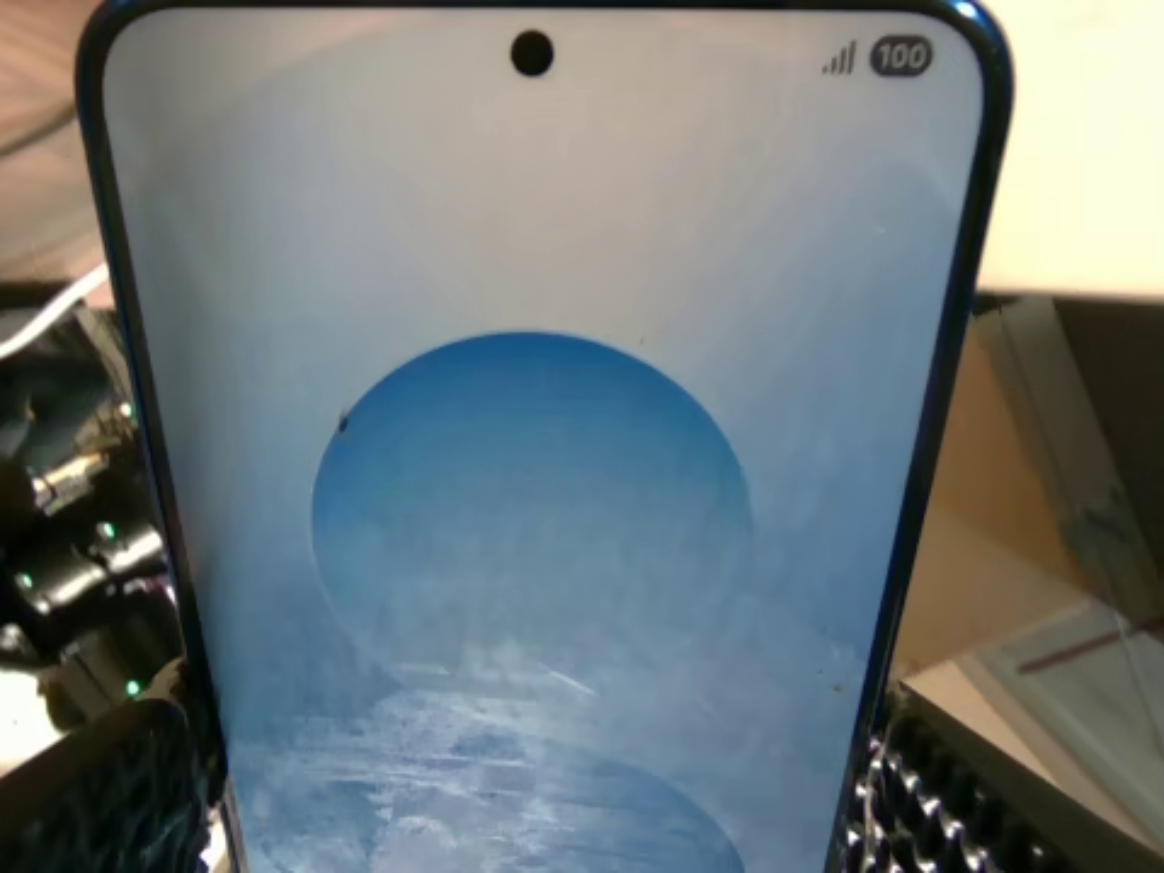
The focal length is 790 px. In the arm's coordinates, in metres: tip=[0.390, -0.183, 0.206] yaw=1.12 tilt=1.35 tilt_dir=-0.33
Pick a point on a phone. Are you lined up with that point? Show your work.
Phone: at (544, 253)
Going straight down, the gripper lands at: (535, 716)
Offset right in the picture ≈ 0.025 m
Offset up in the picture ≈ 0.014 m
Picture right, in the arm's axes = (cos(yaw), sin(yaw)) = (cos(1.12), sin(1.12)) = (0.436, 0.900)
Picture up, in the arm's axes = (-sin(yaw), cos(yaw)) = (-0.900, 0.436)
Move = offset right · picture right + offset up · picture up = 0.025 · (0.436, 0.900) + 0.014 · (-0.900, 0.436) = (-0.002, 0.029) m
New position = tip + move = (0.390, -0.183) + (-0.002, 0.029) = (0.388, -0.154) m
Distance to move = √((-0.002)² + 0.029²) = 0.029 m
Lined up (within 0.02 m)? 0.029 ≥ 0.02, so no
